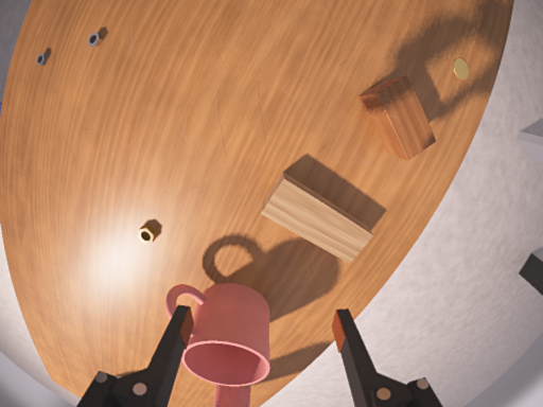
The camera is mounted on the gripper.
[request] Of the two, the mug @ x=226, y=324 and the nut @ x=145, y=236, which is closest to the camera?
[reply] The mug.
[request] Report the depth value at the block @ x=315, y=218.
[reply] 19.5 cm.
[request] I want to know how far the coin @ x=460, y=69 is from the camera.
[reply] 16.4 cm.
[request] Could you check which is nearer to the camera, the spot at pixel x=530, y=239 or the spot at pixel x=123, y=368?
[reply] The spot at pixel x=123, y=368.
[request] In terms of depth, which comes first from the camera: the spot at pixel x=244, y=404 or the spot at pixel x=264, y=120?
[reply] The spot at pixel x=264, y=120.
